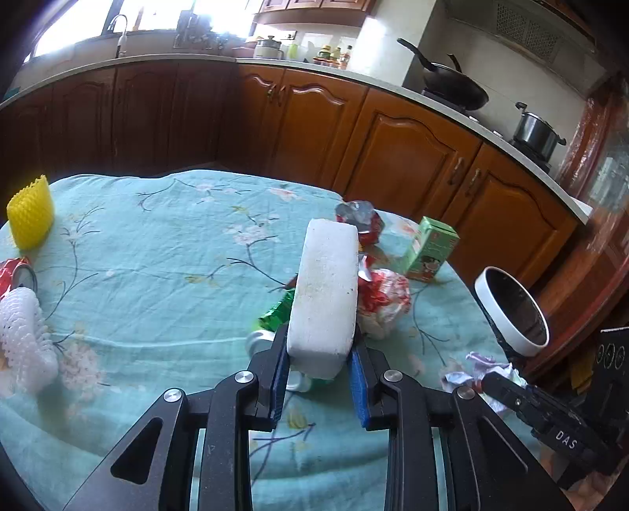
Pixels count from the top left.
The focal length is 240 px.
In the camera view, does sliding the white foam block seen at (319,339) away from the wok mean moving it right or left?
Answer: Left.
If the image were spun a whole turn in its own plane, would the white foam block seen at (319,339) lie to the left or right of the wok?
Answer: Left.
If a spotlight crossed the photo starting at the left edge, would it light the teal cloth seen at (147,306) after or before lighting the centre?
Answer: Before.
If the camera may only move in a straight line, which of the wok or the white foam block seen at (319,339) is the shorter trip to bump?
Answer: The white foam block.
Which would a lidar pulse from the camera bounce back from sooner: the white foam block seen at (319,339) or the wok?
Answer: The white foam block.
